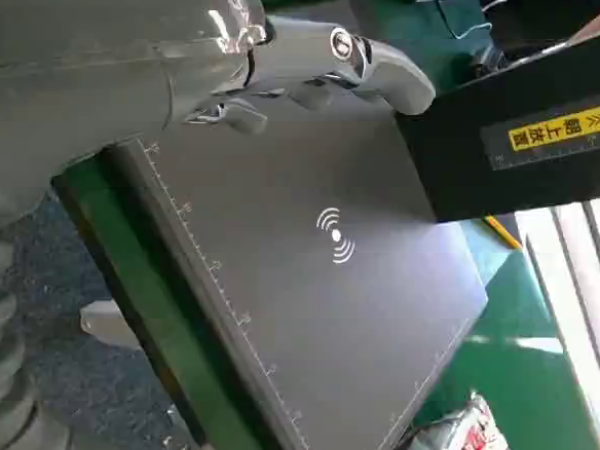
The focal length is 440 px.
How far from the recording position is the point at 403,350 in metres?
0.464

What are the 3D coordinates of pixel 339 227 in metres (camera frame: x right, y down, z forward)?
(0.040, 0.003, 0.437)

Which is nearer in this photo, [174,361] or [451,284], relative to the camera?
[174,361]

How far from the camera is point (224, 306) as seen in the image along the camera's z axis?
34.1 centimetres

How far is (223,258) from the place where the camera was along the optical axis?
0.347 meters

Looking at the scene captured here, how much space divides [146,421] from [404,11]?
0.994 meters

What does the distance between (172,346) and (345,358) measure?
158mm

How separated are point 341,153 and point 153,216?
0.696ft

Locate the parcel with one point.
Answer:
[456, 441]

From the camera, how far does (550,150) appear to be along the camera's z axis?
0.438 metres

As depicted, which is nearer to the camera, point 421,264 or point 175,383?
point 175,383

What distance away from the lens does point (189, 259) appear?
330 millimetres

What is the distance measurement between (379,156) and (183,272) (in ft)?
0.887

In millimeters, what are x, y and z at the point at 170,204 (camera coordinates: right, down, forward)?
(-94, -15, 326)

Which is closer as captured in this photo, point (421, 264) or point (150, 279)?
point (150, 279)

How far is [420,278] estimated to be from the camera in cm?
51.0

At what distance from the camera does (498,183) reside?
484 mm

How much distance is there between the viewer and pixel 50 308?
94.1cm
